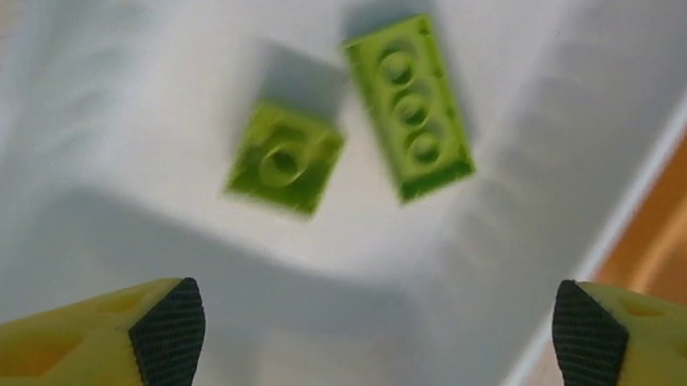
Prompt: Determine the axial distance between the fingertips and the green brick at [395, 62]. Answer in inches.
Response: 3.9

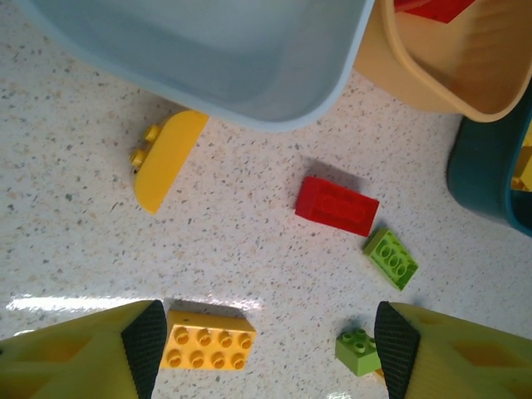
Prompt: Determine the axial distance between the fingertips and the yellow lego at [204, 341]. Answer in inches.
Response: 3.3

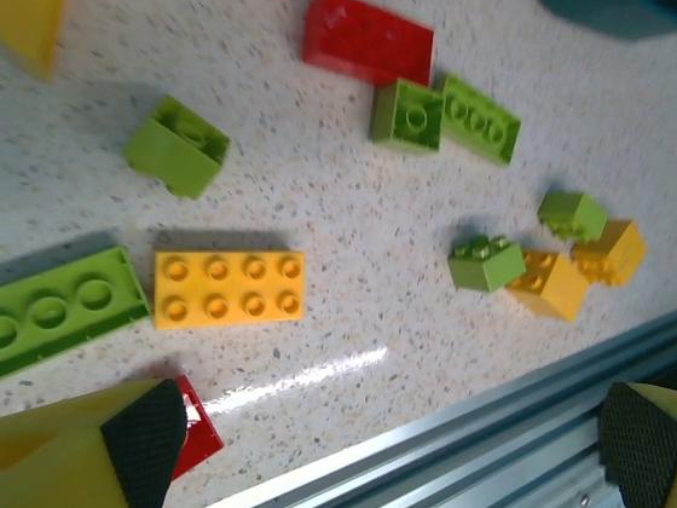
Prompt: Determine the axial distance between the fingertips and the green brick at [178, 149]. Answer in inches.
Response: 4.0

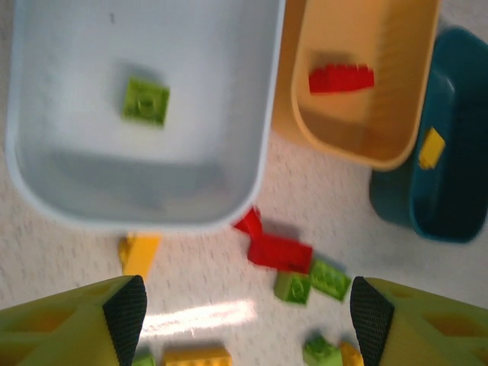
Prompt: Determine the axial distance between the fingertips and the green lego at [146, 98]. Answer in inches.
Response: 6.4

